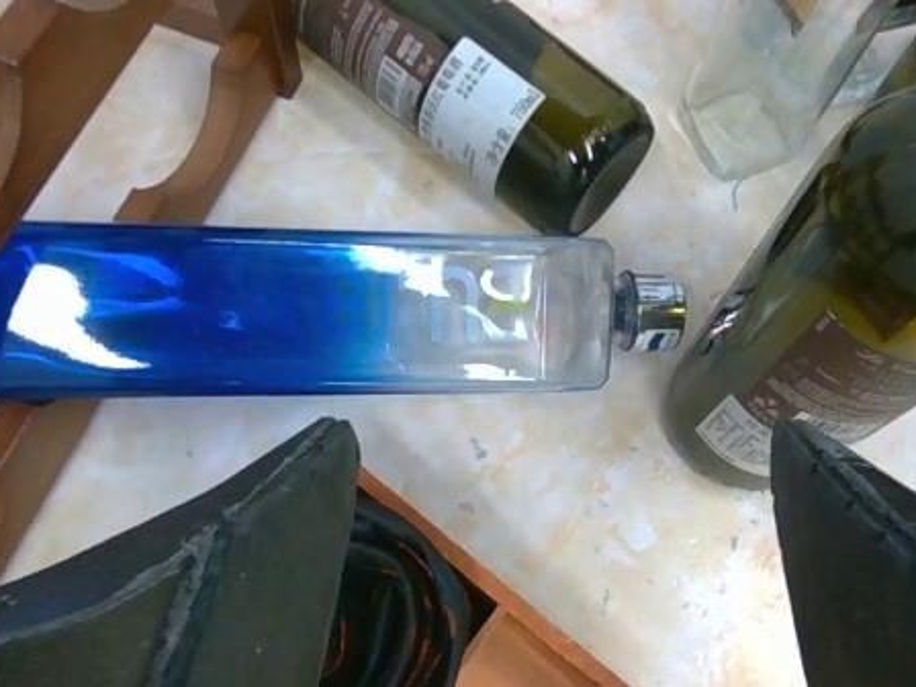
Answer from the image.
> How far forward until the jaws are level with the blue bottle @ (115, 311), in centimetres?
11.5 centimetres from the fingertips.
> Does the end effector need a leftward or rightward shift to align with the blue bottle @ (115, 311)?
Left for the blue bottle @ (115, 311).
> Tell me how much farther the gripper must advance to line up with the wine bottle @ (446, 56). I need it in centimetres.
Roughly 24.9 centimetres.
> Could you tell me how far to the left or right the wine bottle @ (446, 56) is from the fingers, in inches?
Something like 1.9 inches left.
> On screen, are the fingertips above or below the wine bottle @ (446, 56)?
In the image, the fingertips are below the wine bottle @ (446, 56).
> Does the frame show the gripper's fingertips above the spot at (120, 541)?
Yes.
